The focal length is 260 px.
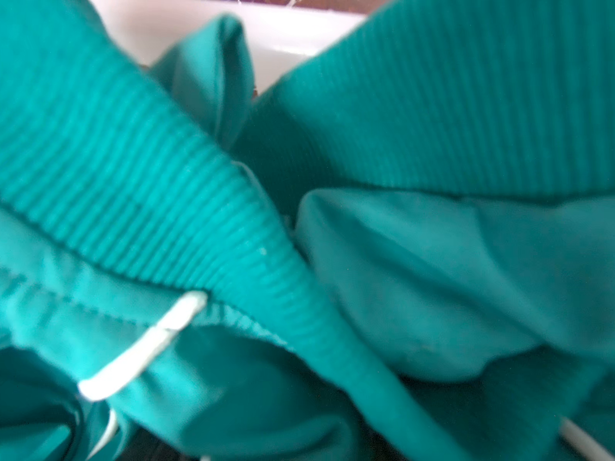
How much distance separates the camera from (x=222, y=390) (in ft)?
0.190

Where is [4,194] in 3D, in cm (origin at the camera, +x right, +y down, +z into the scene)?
(-5.5, -0.6, 4.0)

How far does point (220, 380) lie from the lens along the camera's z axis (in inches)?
2.28

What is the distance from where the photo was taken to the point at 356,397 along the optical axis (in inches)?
2.43

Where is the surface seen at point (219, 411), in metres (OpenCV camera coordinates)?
(-0.020, 0.039, 0.057)

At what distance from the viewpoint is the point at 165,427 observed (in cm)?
5.4

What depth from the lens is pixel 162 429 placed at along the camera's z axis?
0.054m

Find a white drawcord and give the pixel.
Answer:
(142, 347)

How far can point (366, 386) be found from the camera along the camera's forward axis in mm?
61

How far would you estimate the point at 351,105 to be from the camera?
0.057 m

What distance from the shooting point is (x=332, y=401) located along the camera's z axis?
2.62 inches
